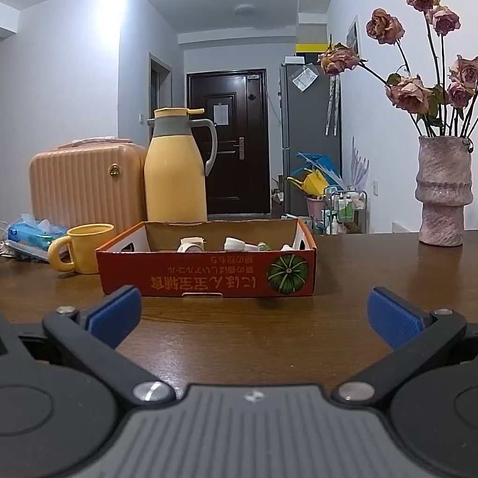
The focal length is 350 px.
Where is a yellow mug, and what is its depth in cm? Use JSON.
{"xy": [81, 240], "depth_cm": 57.3}
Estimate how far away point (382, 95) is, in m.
1.803
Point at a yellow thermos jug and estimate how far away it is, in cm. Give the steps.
Position in the image: (175, 174)
Edge pixels: (176, 222), (183, 108)
Apparent size = √((183 - 176)² + (222 - 108)²) = 114 px
Actual size ≈ 25.2 cm
Depth = focal length × actual size / apparent size = 350 × 25.2 / 114 = 77.4 cm
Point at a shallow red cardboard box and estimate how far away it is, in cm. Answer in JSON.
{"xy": [143, 259], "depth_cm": 47.9}
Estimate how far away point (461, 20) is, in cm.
82.2
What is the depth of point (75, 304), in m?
0.454
